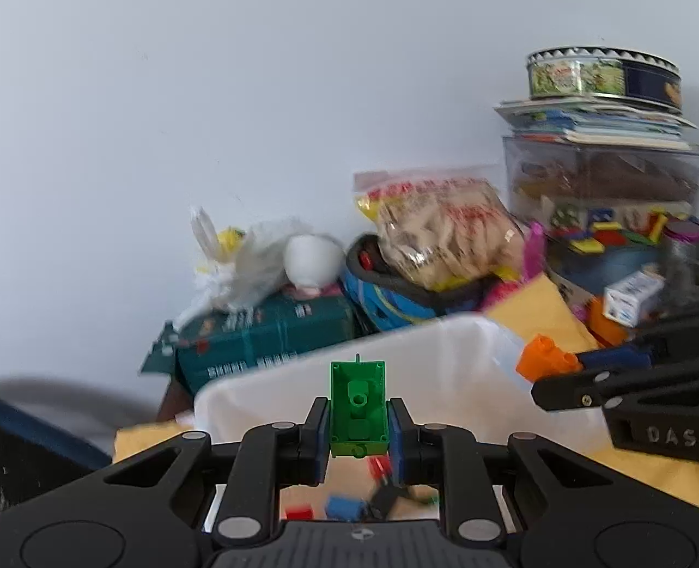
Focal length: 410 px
how far away is the surface at <591, 321> from the camera in this shot
I need it in centimeters.
Answer: 48.7 centimeters
Estimate the true distance between the surface at <660, 170> and the surface at <591, 321>. I need it in centimeters.
Answer: 28.1 centimeters
Say the depth of the surface at <660, 170>. I need it in centimeters.
Answer: 48.1 centimeters
Where along the depth axis is the surface at <658, 335>, counting from the camera (centimeters)?
Answer: 14.7 centimeters
